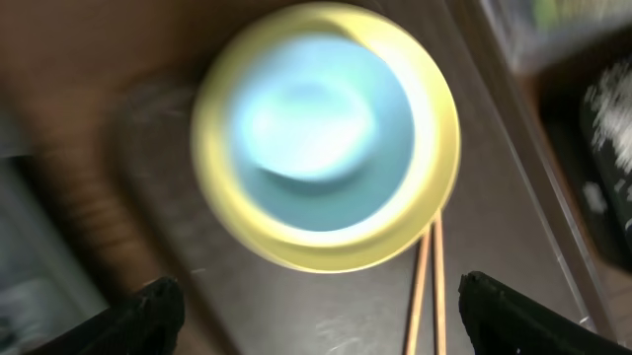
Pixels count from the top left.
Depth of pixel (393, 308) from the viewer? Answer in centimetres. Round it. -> Roughly 26 centimetres from the viewpoint.
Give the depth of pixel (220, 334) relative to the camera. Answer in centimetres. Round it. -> Roughly 24 centimetres from the viewpoint.
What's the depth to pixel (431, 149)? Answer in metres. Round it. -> About 0.25 metres from the camera.
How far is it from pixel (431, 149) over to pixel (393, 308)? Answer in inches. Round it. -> roughly 5 inches
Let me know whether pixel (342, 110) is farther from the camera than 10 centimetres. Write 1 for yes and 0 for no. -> 1
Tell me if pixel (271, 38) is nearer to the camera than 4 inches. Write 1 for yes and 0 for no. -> 0
